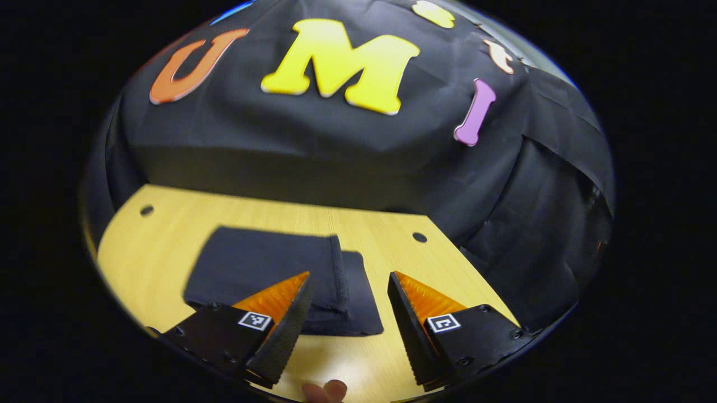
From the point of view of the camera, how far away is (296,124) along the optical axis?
1.156 feet

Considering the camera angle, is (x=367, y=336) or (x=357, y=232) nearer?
(x=367, y=336)

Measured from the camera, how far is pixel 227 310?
0.06 meters

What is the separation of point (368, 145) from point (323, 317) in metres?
0.42

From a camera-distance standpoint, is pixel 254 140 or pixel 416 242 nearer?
pixel 254 140

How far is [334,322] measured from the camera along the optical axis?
0.22 metres

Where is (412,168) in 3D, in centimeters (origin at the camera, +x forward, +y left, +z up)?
(51.6, -16.7, 12.6)

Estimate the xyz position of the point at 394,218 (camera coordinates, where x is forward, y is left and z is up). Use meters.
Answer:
(0.609, -0.129, -0.052)

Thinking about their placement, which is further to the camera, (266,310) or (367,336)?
(367,336)

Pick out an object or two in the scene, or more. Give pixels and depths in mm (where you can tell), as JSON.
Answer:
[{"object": "desk", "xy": [157, 246]}, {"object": "jeans", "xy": [269, 268], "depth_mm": 274}, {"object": "stitched hem", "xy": [336, 268]}]

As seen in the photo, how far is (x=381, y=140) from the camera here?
0.42 meters

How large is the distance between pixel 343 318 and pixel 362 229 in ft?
0.99

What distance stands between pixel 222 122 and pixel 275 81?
166 millimetres

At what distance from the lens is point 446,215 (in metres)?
0.70

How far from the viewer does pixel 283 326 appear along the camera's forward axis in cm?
6.6

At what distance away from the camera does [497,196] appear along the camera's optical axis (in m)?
0.71

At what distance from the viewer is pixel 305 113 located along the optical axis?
34.2 cm

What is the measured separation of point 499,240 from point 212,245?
113.5 cm
